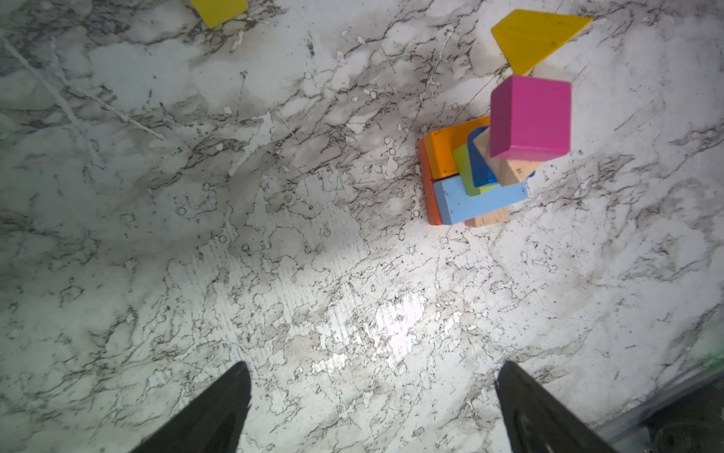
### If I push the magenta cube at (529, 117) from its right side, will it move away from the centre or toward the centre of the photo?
toward the centre

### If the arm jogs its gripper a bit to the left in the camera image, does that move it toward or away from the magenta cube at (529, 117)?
away from

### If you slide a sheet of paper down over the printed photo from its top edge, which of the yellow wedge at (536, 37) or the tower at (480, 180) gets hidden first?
the yellow wedge

